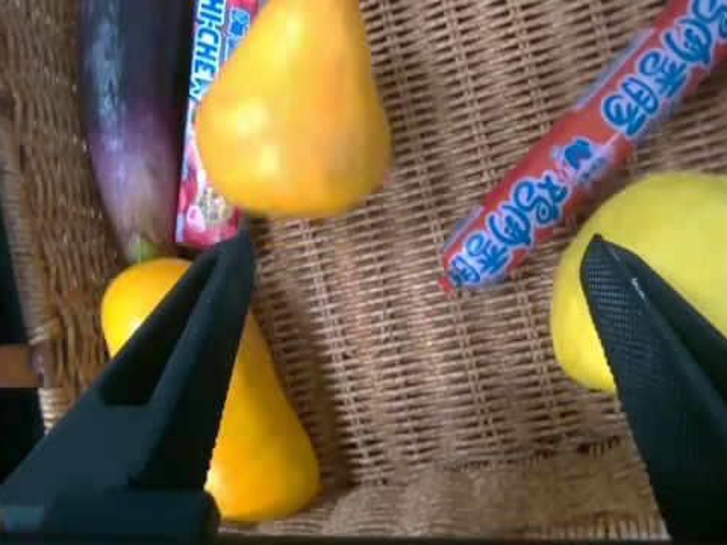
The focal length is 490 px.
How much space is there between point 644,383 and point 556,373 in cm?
11.7

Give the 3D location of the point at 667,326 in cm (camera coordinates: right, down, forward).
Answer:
(5.8, 1.0, 9.2)

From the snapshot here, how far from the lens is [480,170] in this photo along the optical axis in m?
0.21

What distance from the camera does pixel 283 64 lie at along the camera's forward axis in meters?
0.16

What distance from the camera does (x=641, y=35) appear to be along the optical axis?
17.7cm

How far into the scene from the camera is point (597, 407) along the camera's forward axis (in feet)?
0.67

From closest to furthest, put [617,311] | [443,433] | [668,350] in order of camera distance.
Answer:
[668,350], [617,311], [443,433]

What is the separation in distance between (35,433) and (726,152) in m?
0.36

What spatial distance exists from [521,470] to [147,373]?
0.538 feet

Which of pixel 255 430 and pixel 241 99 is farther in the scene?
pixel 255 430

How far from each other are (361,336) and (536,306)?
0.08 metres

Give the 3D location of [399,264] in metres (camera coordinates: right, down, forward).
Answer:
(0.016, -0.004, 0.223)

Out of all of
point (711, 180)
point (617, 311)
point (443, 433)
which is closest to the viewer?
point (617, 311)

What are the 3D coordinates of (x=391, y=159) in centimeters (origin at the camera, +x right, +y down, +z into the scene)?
(1.3, -5.1, 22.3)

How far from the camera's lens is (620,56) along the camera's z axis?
179 millimetres

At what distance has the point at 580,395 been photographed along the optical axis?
0.21 m

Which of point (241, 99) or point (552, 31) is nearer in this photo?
point (241, 99)

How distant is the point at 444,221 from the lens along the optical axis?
218mm

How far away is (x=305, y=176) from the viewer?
164 mm

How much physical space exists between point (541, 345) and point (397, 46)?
0.15 metres

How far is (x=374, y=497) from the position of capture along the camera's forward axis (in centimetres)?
20.7

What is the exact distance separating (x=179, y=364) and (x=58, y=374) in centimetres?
12.8

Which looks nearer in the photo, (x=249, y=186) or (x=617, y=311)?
(x=617, y=311)
